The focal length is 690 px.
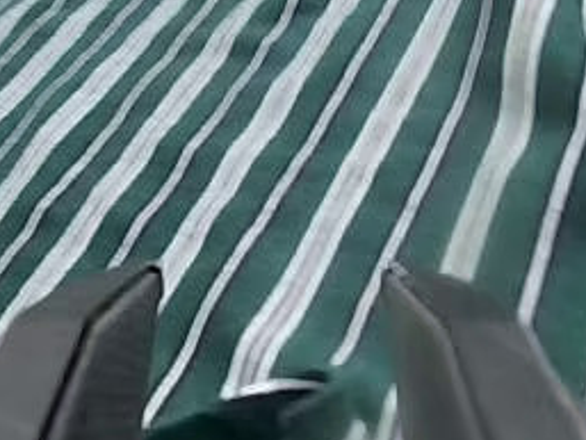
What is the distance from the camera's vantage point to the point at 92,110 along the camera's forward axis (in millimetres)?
234

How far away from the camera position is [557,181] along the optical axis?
0.539ft

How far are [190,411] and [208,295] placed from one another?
3.2 centimetres

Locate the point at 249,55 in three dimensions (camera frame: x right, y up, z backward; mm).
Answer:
(-15, 56, -231)

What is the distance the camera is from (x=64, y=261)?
194 mm

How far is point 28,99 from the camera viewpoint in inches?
9.75

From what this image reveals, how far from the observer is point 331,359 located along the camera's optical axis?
5.93 inches

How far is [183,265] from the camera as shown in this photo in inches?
7.08

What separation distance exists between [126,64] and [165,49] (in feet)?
0.050

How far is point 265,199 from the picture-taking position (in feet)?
0.615

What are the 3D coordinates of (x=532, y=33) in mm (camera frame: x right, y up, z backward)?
(64, 51, -191)

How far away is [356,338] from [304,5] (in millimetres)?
134

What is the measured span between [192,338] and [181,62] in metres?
0.113

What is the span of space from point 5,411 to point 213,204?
0.426 feet

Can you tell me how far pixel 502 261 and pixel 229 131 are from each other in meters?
0.092

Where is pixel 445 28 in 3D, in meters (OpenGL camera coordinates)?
(0.046, 0.058, -0.211)

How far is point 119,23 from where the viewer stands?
0.873 feet

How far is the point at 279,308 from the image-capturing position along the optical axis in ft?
0.537
